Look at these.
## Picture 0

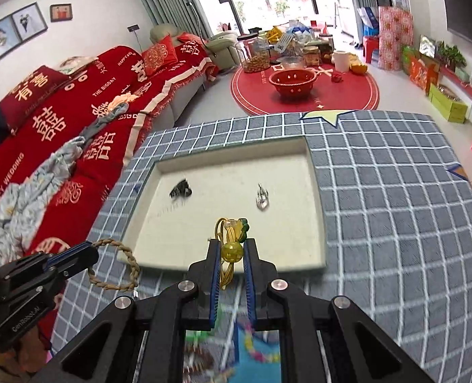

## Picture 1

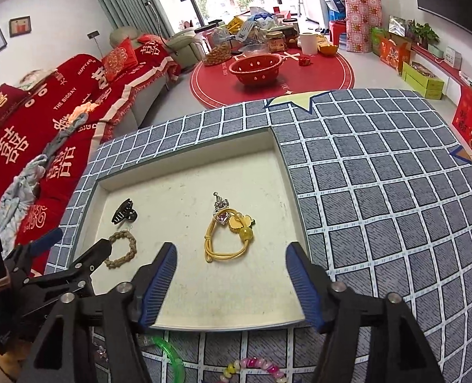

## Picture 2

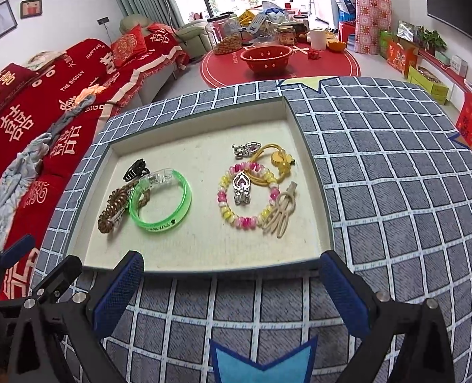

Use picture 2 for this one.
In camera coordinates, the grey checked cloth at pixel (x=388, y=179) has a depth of 181mm.
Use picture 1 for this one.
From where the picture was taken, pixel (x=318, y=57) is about 687mm away.
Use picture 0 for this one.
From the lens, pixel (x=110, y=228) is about 361mm away.
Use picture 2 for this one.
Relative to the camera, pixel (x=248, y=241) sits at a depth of 183mm.
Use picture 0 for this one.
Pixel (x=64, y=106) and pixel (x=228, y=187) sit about 1588mm from each other.
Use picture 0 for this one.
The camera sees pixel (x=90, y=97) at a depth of 1258mm.
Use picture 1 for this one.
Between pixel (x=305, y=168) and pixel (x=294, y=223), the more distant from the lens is pixel (x=305, y=168).
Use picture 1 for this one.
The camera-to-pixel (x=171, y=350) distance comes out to 141mm.
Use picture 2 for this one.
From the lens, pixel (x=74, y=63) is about 1138mm away.
